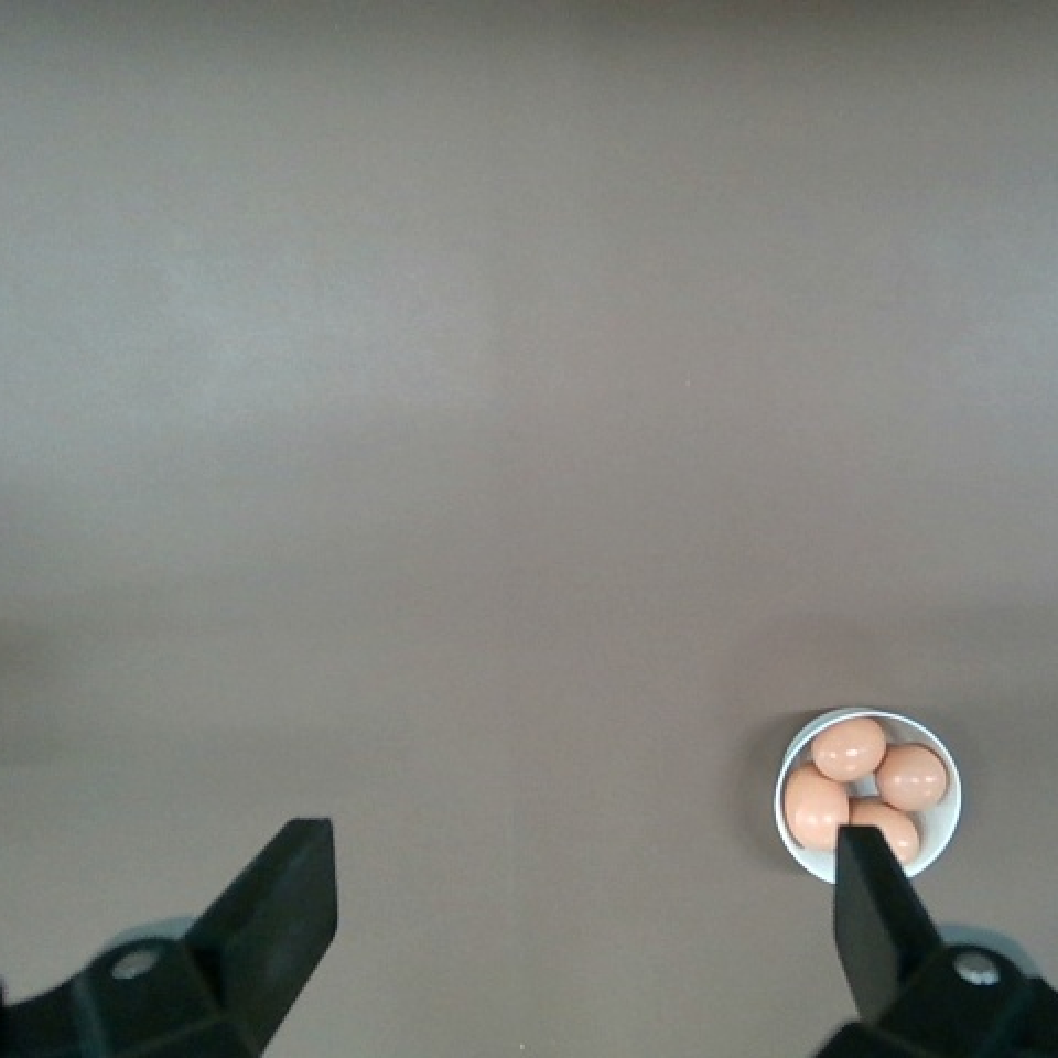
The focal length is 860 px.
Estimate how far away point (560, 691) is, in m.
0.573
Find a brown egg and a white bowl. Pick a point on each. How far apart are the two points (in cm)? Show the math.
Brown egg: pixel (911, 776), depth ≈ 53.2 cm
White bowl: pixel (940, 821), depth ≈ 54.1 cm
Difference in the image plane ≈ 3.8 cm
Depth difference = 54.1 - 53.2 = 0.9 cm
Total distance = √(difference in the image plane² + depth difference²) = √(3.8² + 0.9²) = 3.9 cm
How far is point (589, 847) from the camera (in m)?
0.586
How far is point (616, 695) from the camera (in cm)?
57.4
